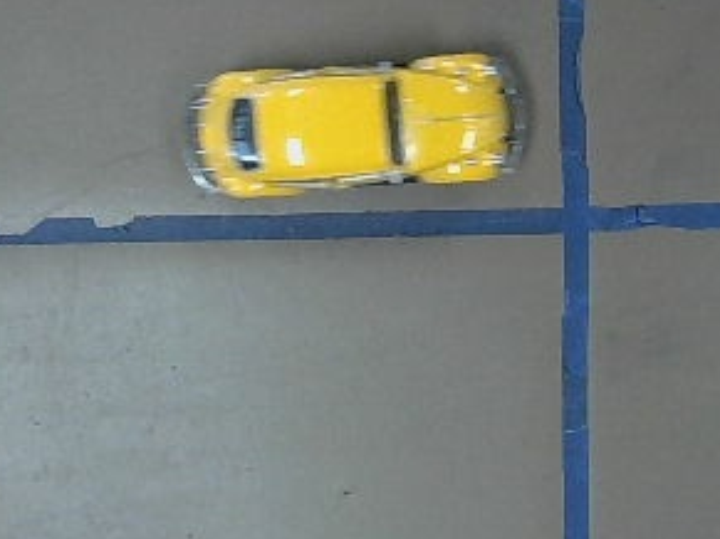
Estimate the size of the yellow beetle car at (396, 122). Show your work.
Physical size ≈ 12.9 cm
Edge pixels: (190, 139), (523, 113)
Size in pixels = √((523 - 190)² + (139 - 113)²) = 334 px
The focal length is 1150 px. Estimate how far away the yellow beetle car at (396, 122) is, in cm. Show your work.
Distance = focal length · physical size / size in pixels = 1150 · 12.9 / 334 = 44.4 cm
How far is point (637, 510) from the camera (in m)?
0.468
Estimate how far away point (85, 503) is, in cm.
47.4
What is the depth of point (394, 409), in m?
0.465
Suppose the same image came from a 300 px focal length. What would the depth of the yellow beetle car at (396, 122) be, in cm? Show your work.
Distance = focal length · physical size / size in pixels = 300 · 12.9 / 334 = 11.6 cm
